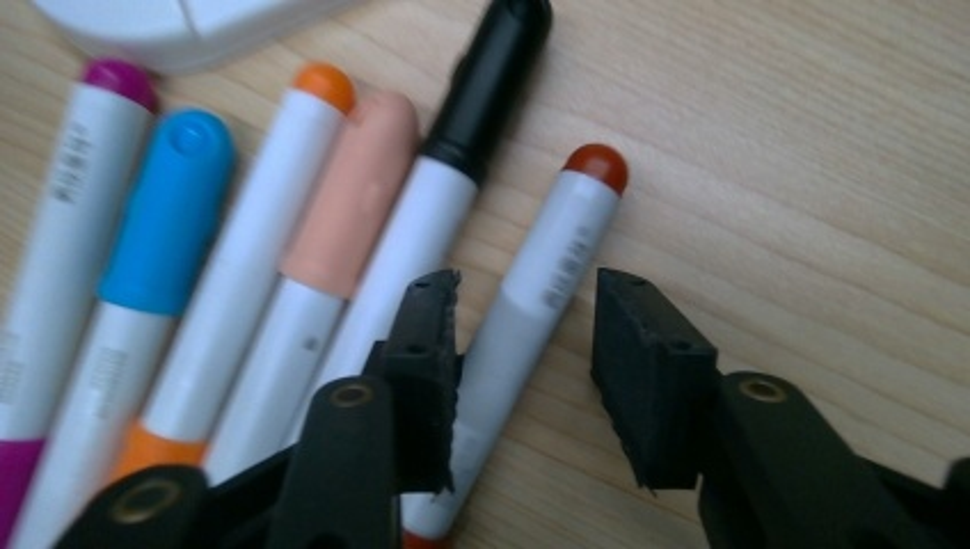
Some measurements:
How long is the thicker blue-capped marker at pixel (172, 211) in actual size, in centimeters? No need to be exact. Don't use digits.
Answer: Five centimetres.
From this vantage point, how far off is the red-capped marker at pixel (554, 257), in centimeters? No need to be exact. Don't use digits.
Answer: Ten centimetres.
